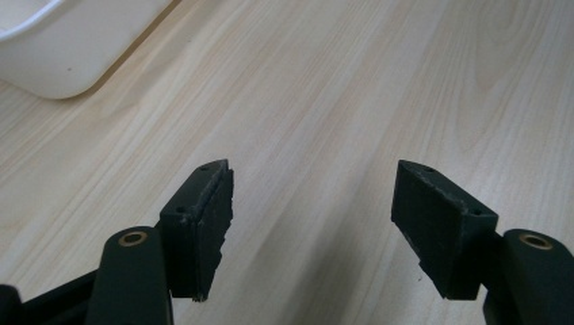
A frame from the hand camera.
Give me the range from the camera to the surface at column 543, row 172.
=> 13.9 cm.
Based on this photo, what's the distance between the surface at column 471, row 308 and the surface at column 37, row 283?
=> 18.4 cm.
Find the tray. Give the pixel, then the depth in cm. Answer 'absent' if you can't see it.
=> column 75, row 41, 14.5 cm
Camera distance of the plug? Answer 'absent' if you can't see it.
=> absent
